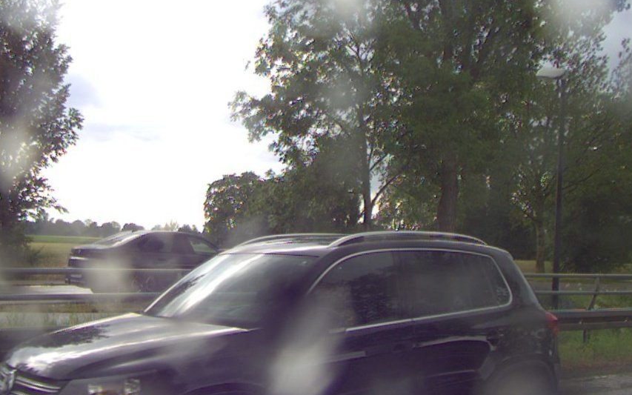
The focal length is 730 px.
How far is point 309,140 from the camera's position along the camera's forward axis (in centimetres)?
3150

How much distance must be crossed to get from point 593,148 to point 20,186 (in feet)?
107

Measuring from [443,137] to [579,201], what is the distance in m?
18.3

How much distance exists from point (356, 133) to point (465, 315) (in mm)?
24315

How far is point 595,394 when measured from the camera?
6.14 metres

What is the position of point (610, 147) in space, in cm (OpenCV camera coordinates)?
(1580, -248, 4404)

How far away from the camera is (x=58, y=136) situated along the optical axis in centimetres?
3514

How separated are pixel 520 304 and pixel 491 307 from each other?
378mm

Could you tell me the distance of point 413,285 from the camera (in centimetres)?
565

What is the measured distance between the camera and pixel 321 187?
31.8 m

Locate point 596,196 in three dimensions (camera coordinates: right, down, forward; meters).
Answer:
(16.60, 0.07, 48.23)

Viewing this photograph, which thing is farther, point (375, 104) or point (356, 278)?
point (375, 104)

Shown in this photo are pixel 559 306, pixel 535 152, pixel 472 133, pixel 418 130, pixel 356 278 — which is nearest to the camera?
pixel 559 306

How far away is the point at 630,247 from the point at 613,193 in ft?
27.6

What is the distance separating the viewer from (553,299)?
5959 millimetres

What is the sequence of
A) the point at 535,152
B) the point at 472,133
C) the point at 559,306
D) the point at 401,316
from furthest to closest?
the point at 535,152 → the point at 472,133 → the point at 559,306 → the point at 401,316

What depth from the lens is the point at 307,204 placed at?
3297 cm

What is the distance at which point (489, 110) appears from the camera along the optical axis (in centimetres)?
3929

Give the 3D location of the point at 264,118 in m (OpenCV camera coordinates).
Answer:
(-2.21, -3.10, 30.32)

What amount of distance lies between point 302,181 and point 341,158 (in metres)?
1.87

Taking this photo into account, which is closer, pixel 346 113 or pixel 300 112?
pixel 300 112

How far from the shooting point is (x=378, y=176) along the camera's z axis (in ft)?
112

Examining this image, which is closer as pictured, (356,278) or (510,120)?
(356,278)
